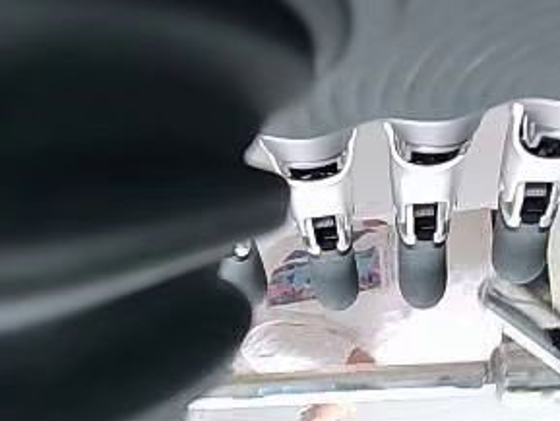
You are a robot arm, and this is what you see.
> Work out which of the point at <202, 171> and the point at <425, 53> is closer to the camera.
point at <202, 171>
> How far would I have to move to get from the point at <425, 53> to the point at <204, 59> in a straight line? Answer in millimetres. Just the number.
39
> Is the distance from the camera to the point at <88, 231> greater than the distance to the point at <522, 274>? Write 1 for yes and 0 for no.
0
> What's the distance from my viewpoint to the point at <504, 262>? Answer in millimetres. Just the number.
159
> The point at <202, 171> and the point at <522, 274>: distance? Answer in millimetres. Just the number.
119
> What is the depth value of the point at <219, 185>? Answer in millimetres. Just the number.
70
